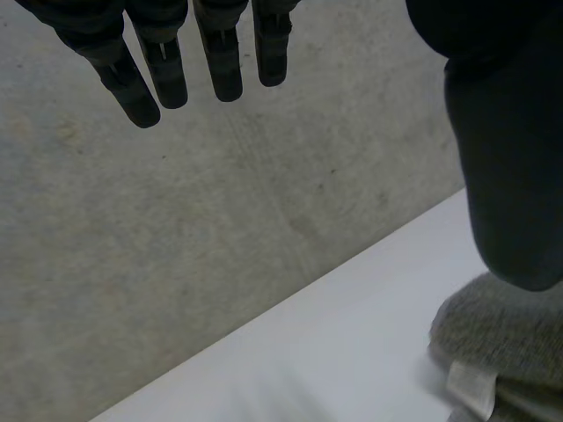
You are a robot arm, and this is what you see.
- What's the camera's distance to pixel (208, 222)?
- Approximately 22.9 inches
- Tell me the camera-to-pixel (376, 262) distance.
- Approximately 23.0 inches
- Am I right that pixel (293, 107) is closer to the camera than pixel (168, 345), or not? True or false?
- False
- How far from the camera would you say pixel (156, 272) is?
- Approximately 21.8 inches
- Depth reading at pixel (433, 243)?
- Approximately 21.9 inches
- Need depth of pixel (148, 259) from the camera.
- Approximately 21.6 inches
